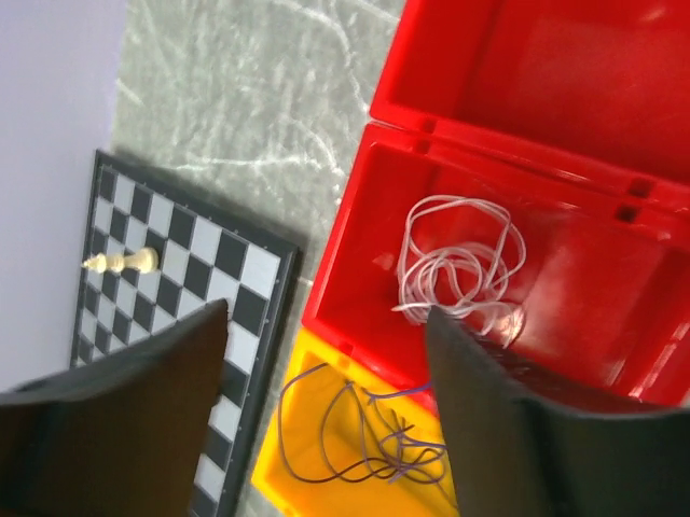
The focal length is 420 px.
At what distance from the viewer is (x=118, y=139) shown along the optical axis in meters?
0.487

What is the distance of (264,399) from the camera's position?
0.369 m

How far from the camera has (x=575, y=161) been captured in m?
0.161

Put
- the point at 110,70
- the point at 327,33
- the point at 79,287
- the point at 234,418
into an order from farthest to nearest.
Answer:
the point at 79,287 > the point at 110,70 > the point at 234,418 > the point at 327,33

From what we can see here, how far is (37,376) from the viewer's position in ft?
1.720

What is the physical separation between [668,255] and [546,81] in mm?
113

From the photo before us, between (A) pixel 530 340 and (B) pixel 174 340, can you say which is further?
(A) pixel 530 340

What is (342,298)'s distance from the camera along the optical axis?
9.89 inches

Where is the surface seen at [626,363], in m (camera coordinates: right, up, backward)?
(0.148, -0.053, -0.218)

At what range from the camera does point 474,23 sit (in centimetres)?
23.3

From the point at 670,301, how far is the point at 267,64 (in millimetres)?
324

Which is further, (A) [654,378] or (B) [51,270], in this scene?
(B) [51,270]

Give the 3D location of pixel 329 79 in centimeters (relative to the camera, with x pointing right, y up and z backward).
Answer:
(-1.1, 13.8, -31.7)

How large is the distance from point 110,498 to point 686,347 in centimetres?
21.1

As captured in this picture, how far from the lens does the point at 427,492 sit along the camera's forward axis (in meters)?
0.290

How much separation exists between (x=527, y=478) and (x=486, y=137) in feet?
0.477

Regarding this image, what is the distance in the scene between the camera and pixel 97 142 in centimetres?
48.7
